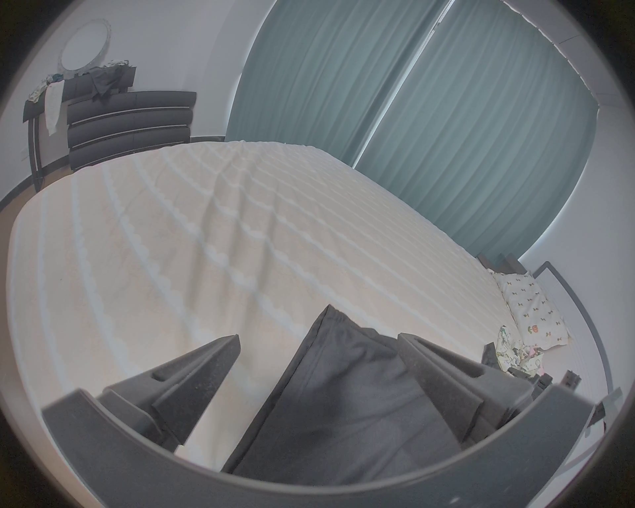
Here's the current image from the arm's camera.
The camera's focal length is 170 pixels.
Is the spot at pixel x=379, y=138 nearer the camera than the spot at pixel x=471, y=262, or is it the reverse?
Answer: spot at pixel x=471, y=262
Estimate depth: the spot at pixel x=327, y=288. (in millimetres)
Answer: 245
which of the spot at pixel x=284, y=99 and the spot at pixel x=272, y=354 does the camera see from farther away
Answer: spot at pixel x=284, y=99
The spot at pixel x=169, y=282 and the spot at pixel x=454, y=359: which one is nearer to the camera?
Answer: spot at pixel x=454, y=359
